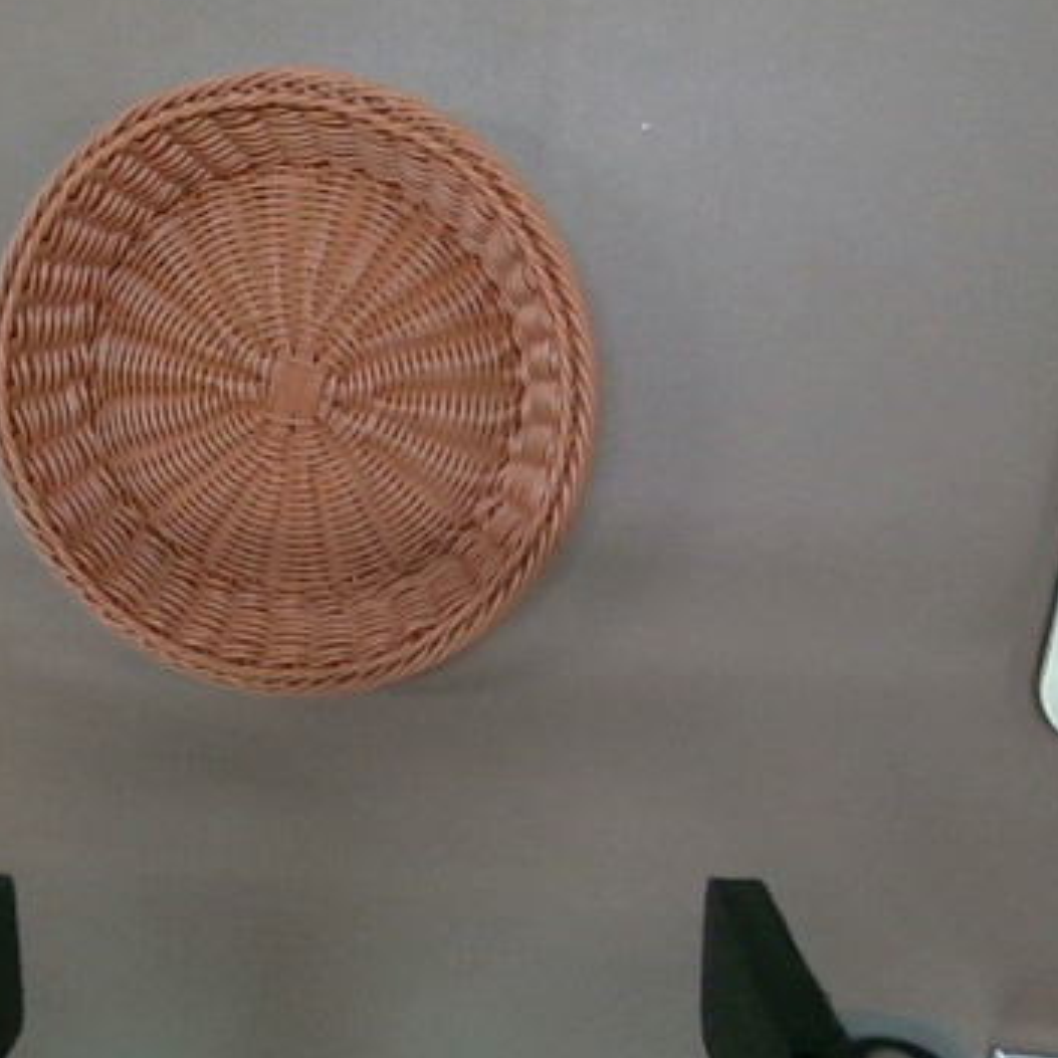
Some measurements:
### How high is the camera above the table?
roughly 59.7 cm

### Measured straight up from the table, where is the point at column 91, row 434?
roughly 1.7 cm

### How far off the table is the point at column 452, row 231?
roughly 1.7 cm

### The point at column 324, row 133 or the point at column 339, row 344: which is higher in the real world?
the point at column 324, row 133

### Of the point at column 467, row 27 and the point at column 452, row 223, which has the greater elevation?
the point at column 452, row 223

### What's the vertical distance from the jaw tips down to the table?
roughly 44.9 cm

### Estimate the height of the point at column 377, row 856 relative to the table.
roughly 0.0 cm

